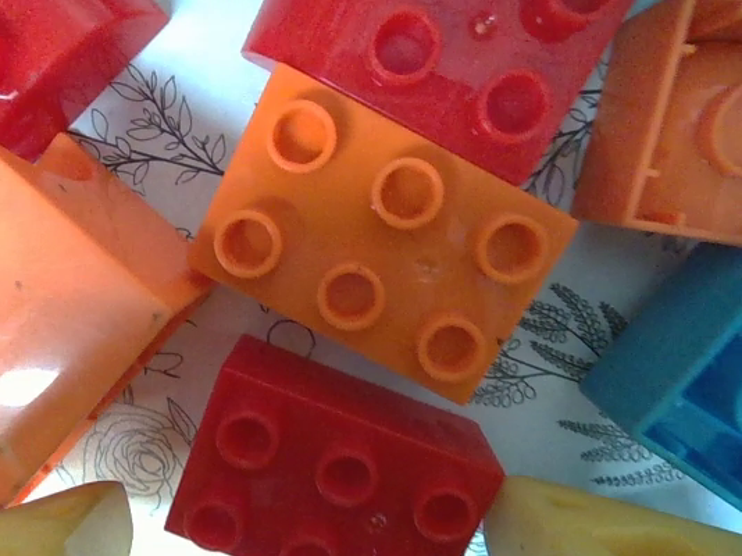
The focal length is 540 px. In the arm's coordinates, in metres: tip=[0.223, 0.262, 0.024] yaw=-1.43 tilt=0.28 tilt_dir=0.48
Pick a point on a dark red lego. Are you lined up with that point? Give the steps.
Dark red lego: pixel (339, 471)
Where the gripper would land: (308, 503)
Offset right in the image ≈ 0.006 m
Offset up in the image ≈ 0.010 m
Image right, in the arm's axes = (cos(yaw), sin(yaw)) = (cos(-1.43), sin(-1.43)) = (0.140, -0.990)
Image up, in the arm's axes = (-sin(yaw), cos(yaw)) = (0.990, 0.140)
Move = offset right × image right + offset up × image up = 0.006 × (0.140, -0.990) + 0.010 × (0.990, 0.140) = (0.011, -0.005) m
Target = tip + move = (0.223, 0.262) + (0.011, -0.005) = (0.234, 0.257) m
Distance to move = √(0.011² + (-0.005)²) = 0.012 m
Lined up (within 0.02 m)? 0.012 < 0.02, so yes
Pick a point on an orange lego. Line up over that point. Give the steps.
Orange lego: pixel (388, 230)
Where the gripper would land: (308, 503)
Offset right in the image ≈ 0.012 m
Offset up in the image ≈ 0.047 m
Image right, in the arm's axes = (cos(yaw), sin(yaw)) = (cos(-1.43), sin(-1.43)) = (0.140, -0.990)
Image up, in the arm's axes = (-sin(yaw), cos(yaw)) = (0.990, 0.140)
Move = offset right × image right + offset up × image up = 0.012 × (0.140, -0.990) + 0.047 × (0.990, 0.140) = (0.048, -0.005) m
Target = tip + move = (0.223, 0.262) + (0.048, -0.005) = (0.271, 0.257) m
Distance to move = √(0.048² + (-0.005)²) = 0.048 m
Lined up to begin with (within 0.02 m)? 0.048 ≥ 0.02, so no
